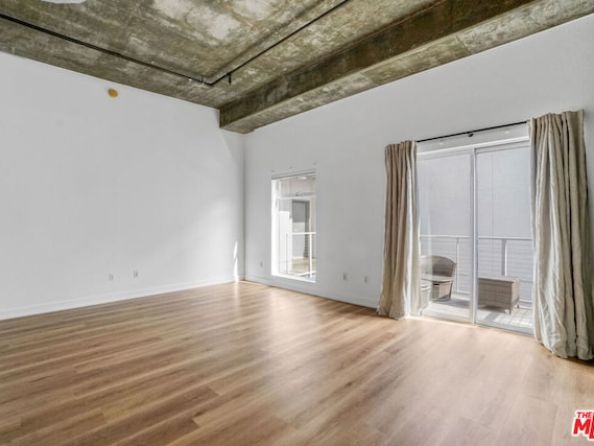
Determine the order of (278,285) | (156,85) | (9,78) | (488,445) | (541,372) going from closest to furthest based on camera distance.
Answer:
(488,445)
(541,372)
(9,78)
(156,85)
(278,285)

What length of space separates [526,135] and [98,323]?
5.64 metres

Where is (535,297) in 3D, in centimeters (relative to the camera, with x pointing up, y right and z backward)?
(-79, 254, -345)

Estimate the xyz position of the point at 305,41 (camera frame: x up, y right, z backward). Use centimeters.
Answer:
(234, 10, -406)

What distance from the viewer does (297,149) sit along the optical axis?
601cm

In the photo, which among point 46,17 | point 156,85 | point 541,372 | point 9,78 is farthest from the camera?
point 156,85

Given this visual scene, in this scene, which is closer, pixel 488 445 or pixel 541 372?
pixel 488 445

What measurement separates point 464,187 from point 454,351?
2.07m

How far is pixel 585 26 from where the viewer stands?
10.6 ft

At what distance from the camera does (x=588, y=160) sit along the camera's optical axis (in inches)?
127

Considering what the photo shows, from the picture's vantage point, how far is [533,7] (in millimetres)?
3069

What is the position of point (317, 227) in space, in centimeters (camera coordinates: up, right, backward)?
(-7, 37, -563)

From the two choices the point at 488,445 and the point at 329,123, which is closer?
the point at 488,445

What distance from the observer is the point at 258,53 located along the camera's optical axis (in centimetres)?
434

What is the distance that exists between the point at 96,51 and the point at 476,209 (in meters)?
5.43

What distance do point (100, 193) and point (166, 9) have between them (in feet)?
9.93

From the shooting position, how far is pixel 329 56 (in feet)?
14.7

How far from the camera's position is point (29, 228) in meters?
4.38

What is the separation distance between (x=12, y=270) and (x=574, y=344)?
668 centimetres

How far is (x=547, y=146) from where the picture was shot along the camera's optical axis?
3.33m

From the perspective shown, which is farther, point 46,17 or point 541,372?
point 46,17

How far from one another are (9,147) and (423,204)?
578cm

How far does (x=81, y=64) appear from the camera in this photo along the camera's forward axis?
455 cm
